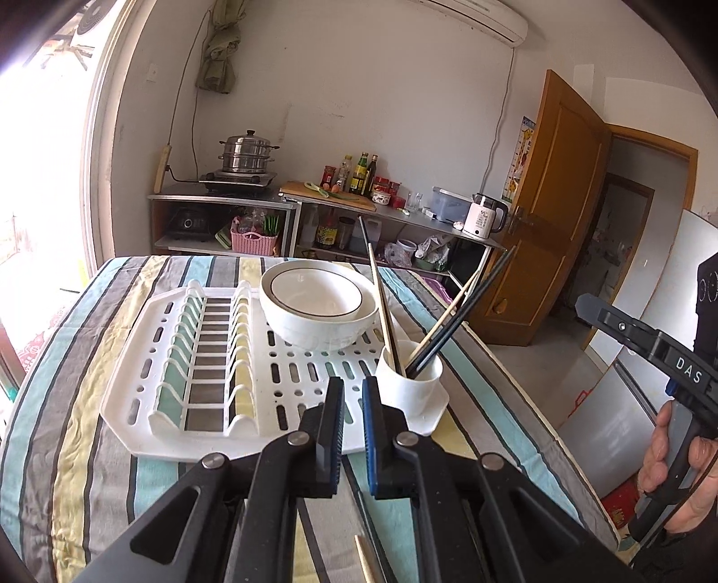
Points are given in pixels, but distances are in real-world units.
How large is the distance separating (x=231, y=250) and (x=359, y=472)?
121.0cm

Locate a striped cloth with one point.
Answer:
[81,404]

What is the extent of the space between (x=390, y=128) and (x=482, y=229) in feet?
2.598

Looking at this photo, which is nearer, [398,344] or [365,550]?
[365,550]

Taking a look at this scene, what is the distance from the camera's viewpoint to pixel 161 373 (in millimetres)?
246

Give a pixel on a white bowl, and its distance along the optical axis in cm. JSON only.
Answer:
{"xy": [319, 305], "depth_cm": 37.2}

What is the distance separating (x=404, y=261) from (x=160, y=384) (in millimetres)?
1492

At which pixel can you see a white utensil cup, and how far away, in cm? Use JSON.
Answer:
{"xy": [409, 384], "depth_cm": 25.7}

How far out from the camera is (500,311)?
1714 millimetres

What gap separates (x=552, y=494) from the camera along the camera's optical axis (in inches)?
8.73

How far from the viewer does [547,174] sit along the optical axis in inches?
46.33

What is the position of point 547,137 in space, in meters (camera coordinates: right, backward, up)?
(1.103, -1.046, 1.014)

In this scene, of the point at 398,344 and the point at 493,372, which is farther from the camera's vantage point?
the point at 493,372

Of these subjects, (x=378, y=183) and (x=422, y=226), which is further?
(x=378, y=183)

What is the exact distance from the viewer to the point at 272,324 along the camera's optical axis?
1.047 ft

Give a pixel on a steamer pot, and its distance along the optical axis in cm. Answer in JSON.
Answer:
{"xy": [247, 153], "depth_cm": 106.0}

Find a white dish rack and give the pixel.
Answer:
[251,359]

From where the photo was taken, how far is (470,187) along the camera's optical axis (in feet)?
5.153

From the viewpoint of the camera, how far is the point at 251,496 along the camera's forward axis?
0.054 m

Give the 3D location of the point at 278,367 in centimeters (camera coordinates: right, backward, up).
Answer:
(-9.3, -31.7, -6.4)

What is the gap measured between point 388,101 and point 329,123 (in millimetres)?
379

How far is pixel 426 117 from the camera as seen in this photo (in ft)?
4.291
